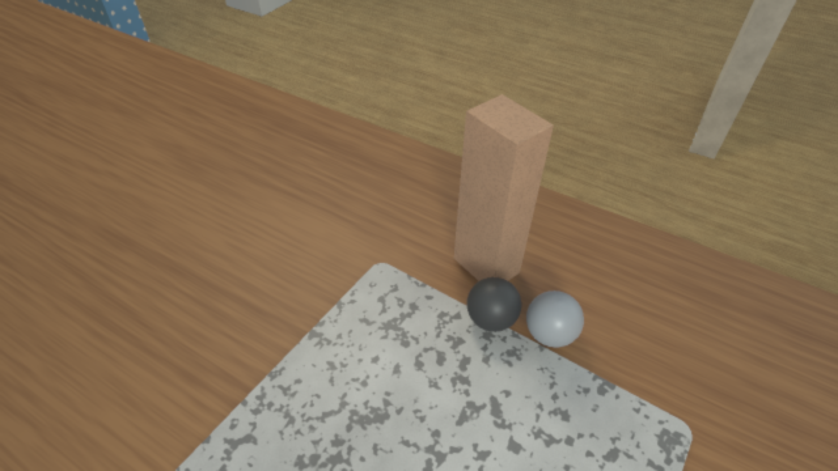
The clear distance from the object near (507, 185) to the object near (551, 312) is 0.036 m.
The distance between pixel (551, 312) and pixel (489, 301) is 0.043 m.
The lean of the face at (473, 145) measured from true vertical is 0°.
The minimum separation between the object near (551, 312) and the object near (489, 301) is 0.004 m.
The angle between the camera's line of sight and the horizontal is 46°.
